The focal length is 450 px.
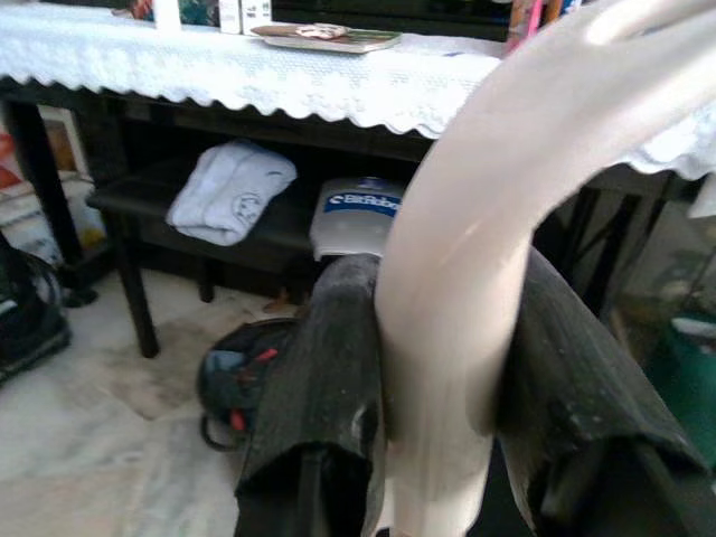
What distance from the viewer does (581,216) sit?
3.424ft

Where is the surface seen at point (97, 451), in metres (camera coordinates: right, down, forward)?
(-0.548, 0.398, 0.939)

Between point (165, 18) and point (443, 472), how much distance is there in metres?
0.98

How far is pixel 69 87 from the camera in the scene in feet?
2.85

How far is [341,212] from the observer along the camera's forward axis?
2.729 feet

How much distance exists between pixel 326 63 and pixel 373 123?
0.12 m

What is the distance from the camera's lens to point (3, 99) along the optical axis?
94.7cm

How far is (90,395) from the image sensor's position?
1052mm

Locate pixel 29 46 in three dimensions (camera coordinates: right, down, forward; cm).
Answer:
(-62.5, -40.0, 86.0)

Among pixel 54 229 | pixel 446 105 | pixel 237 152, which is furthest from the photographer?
pixel 54 229

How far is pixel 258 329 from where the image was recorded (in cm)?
87.3

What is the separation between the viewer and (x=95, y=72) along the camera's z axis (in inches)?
33.26

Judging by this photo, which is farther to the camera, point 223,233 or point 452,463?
point 223,233

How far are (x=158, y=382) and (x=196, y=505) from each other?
1.121 ft

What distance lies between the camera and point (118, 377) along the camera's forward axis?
110.3 cm

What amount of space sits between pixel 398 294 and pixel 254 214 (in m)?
0.80

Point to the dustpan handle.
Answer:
(481, 245)

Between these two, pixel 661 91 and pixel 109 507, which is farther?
pixel 109 507
